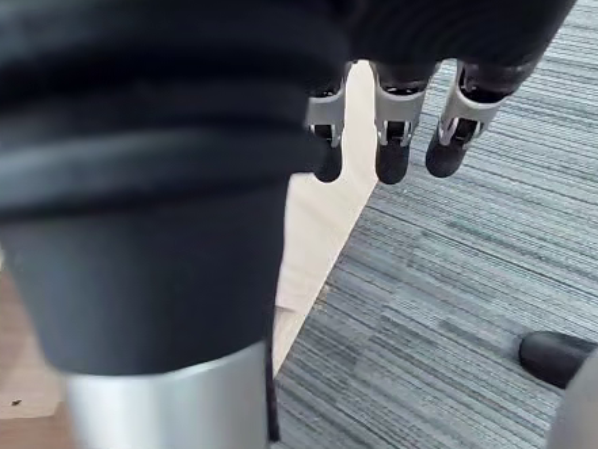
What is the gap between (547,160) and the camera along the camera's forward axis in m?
0.574

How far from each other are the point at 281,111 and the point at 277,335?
623mm

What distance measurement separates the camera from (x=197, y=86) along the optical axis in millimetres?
53

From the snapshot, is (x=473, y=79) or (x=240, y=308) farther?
(x=473, y=79)

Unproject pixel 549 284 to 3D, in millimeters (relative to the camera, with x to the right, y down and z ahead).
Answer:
(340, 80, 518)

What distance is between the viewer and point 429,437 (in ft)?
1.727

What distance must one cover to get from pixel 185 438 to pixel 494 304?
0.571 metres

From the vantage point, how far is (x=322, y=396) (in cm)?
62.0

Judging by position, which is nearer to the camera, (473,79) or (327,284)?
(473,79)

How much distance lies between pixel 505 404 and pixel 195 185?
579 millimetres

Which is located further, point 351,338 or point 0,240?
point 351,338

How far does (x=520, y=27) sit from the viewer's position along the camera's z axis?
7.4 cm

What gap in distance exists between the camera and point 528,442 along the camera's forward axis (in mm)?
469

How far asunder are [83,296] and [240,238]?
2.2cm

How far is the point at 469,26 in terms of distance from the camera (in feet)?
0.241

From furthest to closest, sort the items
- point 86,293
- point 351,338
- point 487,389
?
point 351,338 > point 487,389 > point 86,293

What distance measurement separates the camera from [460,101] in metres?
0.131

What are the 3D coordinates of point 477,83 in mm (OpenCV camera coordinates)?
(49, -39, 112)

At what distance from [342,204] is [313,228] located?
66 mm

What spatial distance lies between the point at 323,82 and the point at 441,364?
1.870 feet

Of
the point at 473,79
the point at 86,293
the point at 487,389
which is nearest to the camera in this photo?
the point at 86,293

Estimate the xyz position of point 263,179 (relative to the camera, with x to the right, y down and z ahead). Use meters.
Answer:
(-0.005, -0.006, 0.060)

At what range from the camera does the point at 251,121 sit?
2.26 inches
